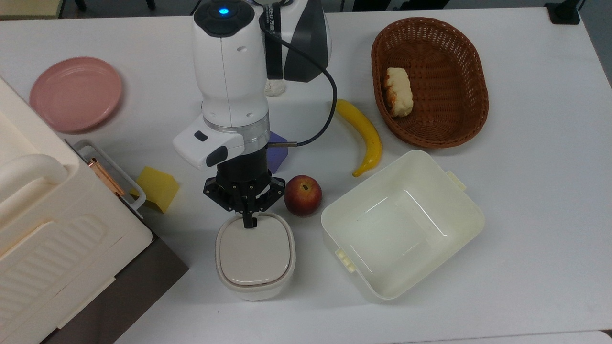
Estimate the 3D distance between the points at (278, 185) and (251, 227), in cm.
10.2
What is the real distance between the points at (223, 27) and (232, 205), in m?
0.301
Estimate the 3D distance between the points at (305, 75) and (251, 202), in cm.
21.2
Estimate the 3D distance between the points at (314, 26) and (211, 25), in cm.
14.4
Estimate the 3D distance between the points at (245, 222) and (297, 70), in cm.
26.9
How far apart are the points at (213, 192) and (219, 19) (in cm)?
27.7
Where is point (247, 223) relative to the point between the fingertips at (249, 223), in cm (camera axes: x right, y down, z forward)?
-0.2, -0.1, -0.9
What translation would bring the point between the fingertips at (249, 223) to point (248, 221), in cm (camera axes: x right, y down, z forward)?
-0.1, -0.4, -0.9
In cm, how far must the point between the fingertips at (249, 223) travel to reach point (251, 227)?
1.3
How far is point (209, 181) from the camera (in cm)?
66.1
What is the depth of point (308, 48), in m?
0.554
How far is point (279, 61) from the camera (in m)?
0.566
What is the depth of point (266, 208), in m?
0.677
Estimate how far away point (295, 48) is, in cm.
55.4
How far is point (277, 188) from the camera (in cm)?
65.6
